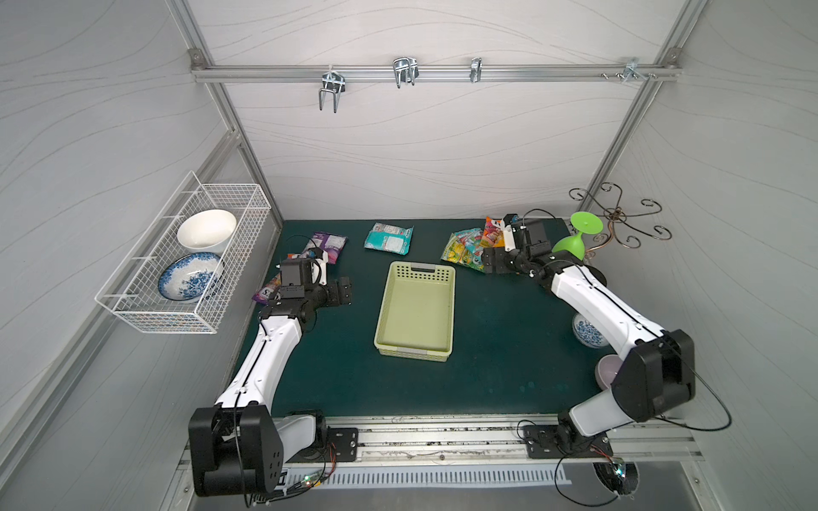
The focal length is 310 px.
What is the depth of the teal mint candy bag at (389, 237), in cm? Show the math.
Endpoints: (367, 233), (411, 241)
True size ≈ 17.2 cm
Size in the image = √((411 - 367)² + (241 - 233)²) = 45 px
Depth = focal length · true size / size in the image = 310 · 17.2 / 45 = 118.5 cm
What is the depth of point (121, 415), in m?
0.590
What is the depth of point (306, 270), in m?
0.666
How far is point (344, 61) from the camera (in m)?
0.819
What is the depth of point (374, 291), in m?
0.937
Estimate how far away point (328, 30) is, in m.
0.778
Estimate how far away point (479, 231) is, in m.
1.190
